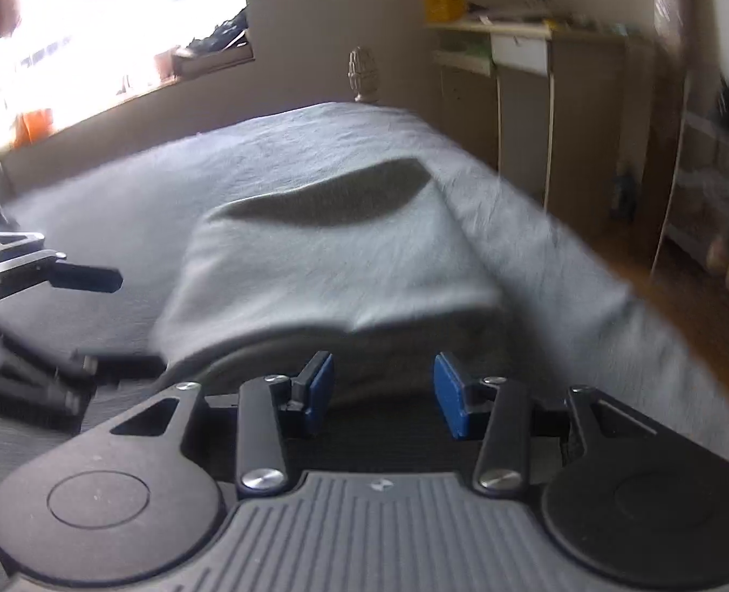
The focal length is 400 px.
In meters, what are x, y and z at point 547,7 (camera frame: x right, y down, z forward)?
(0.702, -1.116, 1.146)

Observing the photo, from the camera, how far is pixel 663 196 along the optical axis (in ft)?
3.200

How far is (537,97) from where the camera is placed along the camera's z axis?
1105 mm

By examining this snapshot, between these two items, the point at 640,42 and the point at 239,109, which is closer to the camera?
the point at 640,42

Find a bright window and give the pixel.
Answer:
[105,14]

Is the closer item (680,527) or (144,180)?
(680,527)

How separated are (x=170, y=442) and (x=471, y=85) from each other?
6.125 ft

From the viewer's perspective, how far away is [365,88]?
3.204 feet

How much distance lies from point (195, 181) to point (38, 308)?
0.323 metres

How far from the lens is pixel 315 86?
62.81 inches

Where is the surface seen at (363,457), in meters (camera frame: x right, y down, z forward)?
(-0.001, 0.088, 0.206)

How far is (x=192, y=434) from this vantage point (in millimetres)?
70

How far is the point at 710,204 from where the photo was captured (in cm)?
84.7

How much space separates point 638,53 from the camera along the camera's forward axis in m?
0.879

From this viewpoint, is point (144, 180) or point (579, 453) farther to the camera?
point (144, 180)

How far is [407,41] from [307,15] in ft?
1.499

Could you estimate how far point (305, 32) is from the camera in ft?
4.810

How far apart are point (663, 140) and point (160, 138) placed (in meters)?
2.030
